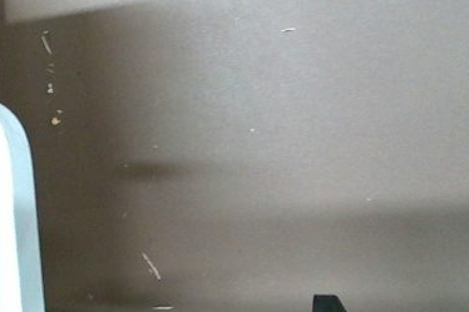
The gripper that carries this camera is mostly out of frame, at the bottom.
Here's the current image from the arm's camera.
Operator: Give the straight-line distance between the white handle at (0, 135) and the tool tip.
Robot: 0.081 m
